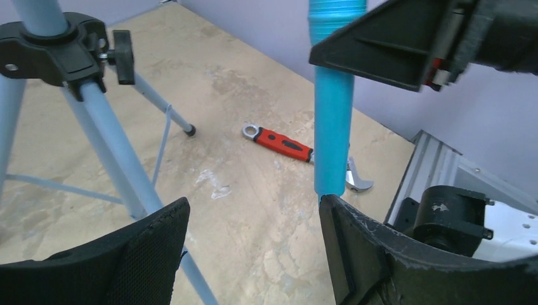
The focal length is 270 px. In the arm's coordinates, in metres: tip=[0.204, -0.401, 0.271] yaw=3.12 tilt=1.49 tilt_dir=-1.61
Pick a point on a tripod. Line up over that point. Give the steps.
Tripod: at (56, 51)
Where the gripper would land: (227, 295)
Gap right in the picture ≈ -0.116 m
Gap up in the picture ≈ 0.064 m
Picture right, in the arm's axes = (cos(yaw), sin(yaw)) = (cos(3.12), sin(3.12)) = (-1.000, 0.022)
Picture up, in the arm's axes = (-sin(yaw), cos(yaw)) = (-0.022, -1.000)
Move = gap right · picture right + gap up · picture up = -0.116 · (-1.000, 0.022) + 0.064 · (-0.022, -1.000) = (0.115, -0.067) m
Target = tip + move = (0.204, -0.401) + (0.115, -0.067) = (0.319, -0.468) m
Length of the move = √(0.115² + (-0.067)²) = 0.133 m
Lined up already (within 0.02 m)? 0.133 ≥ 0.02, so no
